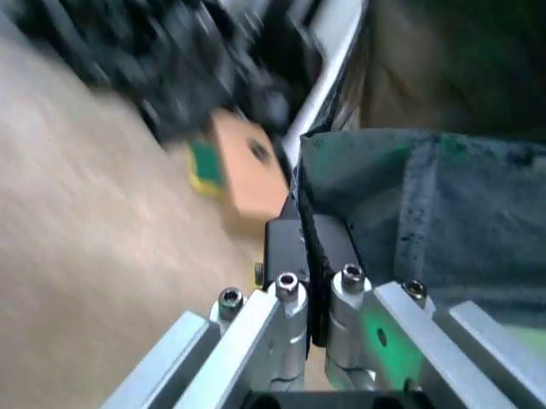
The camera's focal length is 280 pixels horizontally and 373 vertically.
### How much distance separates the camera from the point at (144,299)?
42.3 cm

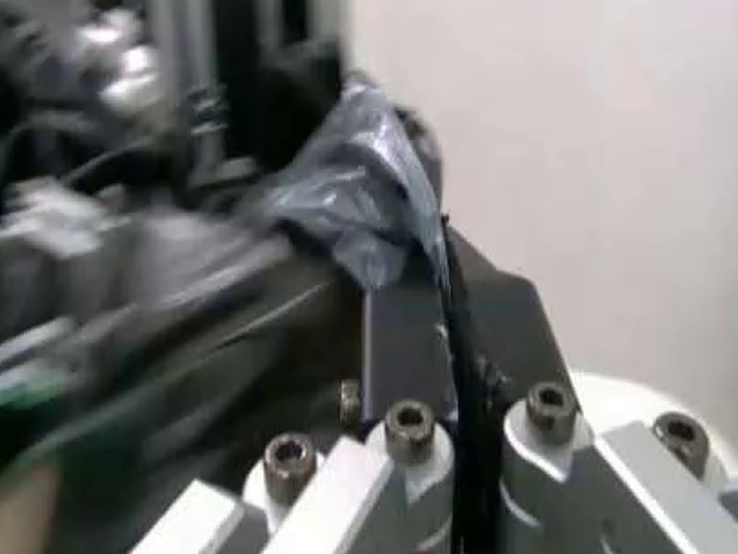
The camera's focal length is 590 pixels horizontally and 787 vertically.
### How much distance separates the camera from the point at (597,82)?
48.6 cm

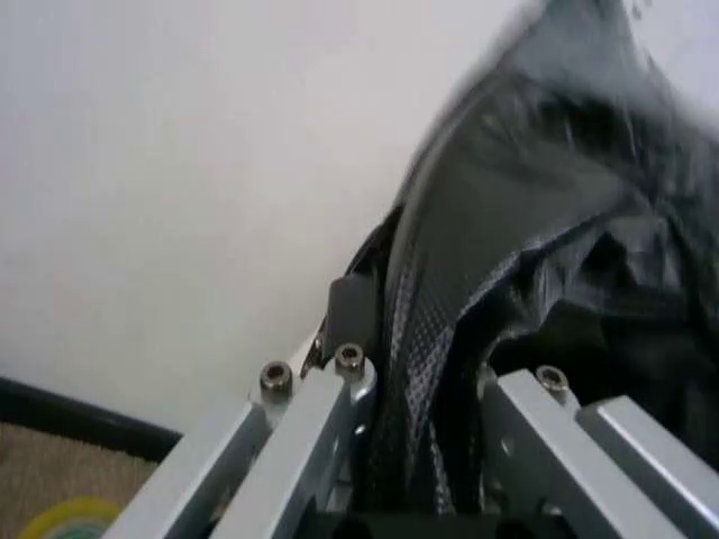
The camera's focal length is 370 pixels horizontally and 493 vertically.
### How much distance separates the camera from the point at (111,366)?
43.7 cm

